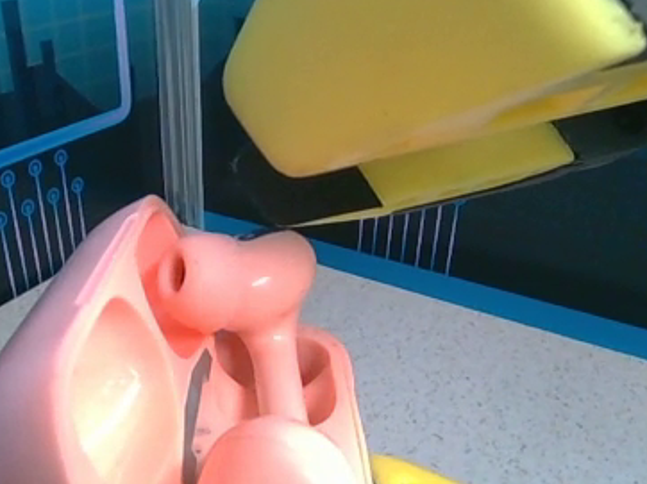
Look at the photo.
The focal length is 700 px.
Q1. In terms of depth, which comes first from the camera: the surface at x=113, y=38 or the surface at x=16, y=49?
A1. The surface at x=16, y=49

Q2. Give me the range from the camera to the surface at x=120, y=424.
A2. 5.9cm

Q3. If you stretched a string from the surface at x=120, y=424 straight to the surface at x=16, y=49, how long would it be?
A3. 69.0cm

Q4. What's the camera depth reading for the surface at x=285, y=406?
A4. 8.3cm

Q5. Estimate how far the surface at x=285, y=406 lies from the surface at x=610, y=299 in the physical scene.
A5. 72.0cm

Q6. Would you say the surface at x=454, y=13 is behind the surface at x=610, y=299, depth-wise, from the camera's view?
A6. No

